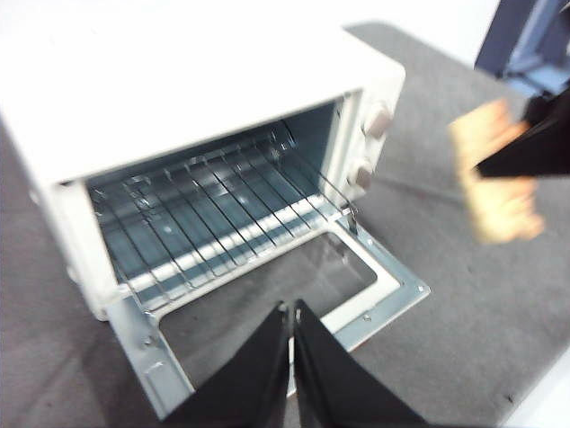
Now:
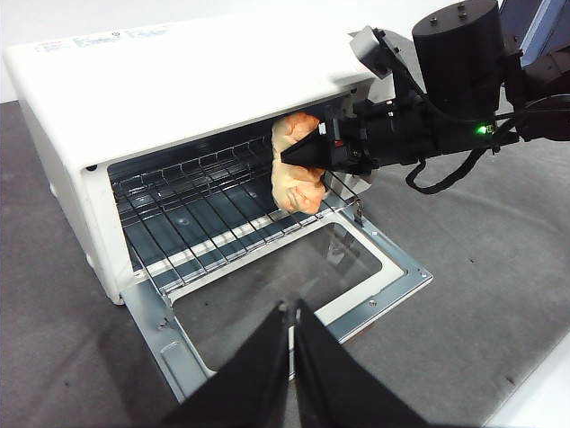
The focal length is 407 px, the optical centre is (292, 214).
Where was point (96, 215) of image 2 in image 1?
[74, 233]
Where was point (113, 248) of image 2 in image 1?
[94, 265]
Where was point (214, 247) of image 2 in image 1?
[202, 260]
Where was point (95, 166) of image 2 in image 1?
[70, 182]
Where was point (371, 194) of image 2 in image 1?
[367, 200]
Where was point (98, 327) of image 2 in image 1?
[81, 344]
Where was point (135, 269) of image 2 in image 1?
[119, 282]
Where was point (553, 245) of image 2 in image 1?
[553, 253]
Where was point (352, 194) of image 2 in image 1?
[346, 202]
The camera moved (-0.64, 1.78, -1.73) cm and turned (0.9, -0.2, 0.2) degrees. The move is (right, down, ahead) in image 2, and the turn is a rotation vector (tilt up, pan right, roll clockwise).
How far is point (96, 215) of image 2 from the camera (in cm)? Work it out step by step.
Match in image 1: (74, 233)
Lens distortion: small
Corrected for the turn = (74, 233) rotated by (-0.9, 0.2, -0.2) degrees = (76, 240)
Parallax in y = 240 - 215 = 25 px
Pixels from centre = 240 - 214 = 26 px
Depth = (focal length * move down - pixels from centre * move ahead) / parallax = (407 * 1.78 - 26 * (-1.73)) / 25 = (724.46 - (-44.98)) / 25 = 769.44 / 25 = 30.8 cm
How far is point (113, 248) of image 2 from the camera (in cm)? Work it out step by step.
Match in image 1: (94, 265)
Lens distortion: small
Corrected for the turn = (94, 265) rotated by (-0.9, 0.2, -0.2) degrees = (96, 272)
Parallax in y = 272 - 248 = 24 px
Pixels from centre = 272 - 214 = 58 px
Depth = (focal length * move down - pixels from centre * move ahead) / parallax = (407 * 1.78 - 58 * (-1.73)) / 24 = (724.46 - (-100.34)) / 24 = 824.8 / 24 = 34.4 cm
